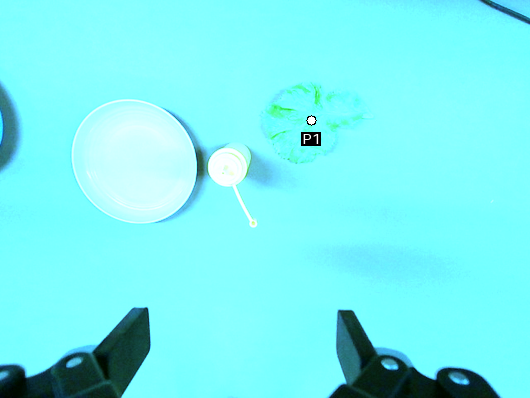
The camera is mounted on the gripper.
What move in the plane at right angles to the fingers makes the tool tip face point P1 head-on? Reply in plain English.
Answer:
Move 8.5 cm to the right and 14.5 cm up.
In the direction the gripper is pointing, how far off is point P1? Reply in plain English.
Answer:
I'd say 36.2 cm.
